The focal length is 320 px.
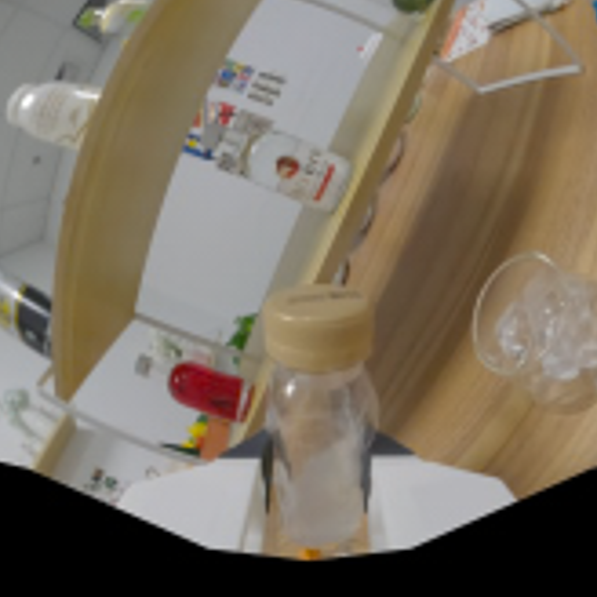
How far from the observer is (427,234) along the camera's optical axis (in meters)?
0.379

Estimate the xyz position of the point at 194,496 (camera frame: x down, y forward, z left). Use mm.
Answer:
(54, 70, 28)

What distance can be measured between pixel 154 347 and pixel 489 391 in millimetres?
1434

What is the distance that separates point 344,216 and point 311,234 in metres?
0.073

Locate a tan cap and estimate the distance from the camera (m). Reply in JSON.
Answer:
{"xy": [318, 322], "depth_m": 0.083}

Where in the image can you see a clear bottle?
[318, 420]

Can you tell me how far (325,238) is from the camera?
0.648ft

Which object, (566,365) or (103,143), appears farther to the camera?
(103,143)

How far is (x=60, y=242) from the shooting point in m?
0.164

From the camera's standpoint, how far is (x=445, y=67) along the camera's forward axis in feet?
0.975

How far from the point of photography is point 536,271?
133 mm

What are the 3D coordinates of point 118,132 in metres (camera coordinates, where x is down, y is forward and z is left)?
(-0.109, 0.168, 0.124)

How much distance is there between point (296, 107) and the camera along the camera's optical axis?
1.719 m

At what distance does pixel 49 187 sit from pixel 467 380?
8.713 feet

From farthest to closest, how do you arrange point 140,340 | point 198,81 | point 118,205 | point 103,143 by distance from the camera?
point 140,340, point 198,81, point 118,205, point 103,143

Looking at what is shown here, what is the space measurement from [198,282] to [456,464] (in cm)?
206.9

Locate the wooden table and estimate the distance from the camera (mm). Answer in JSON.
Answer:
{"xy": [504, 176], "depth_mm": 254}

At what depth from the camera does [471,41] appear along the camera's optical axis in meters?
0.344

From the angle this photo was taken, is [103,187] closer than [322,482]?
No

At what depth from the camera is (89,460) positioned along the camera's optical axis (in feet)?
2.570
